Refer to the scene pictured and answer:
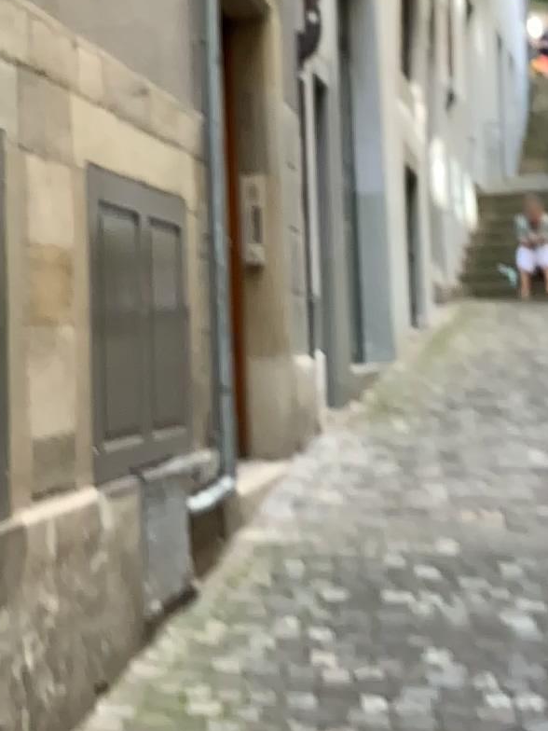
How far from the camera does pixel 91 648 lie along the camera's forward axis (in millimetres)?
3889

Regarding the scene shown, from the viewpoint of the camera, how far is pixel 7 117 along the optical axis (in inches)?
134

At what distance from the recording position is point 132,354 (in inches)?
175

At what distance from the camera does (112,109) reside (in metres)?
4.29

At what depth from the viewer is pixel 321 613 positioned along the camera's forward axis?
4744 millimetres

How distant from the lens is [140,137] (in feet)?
15.1
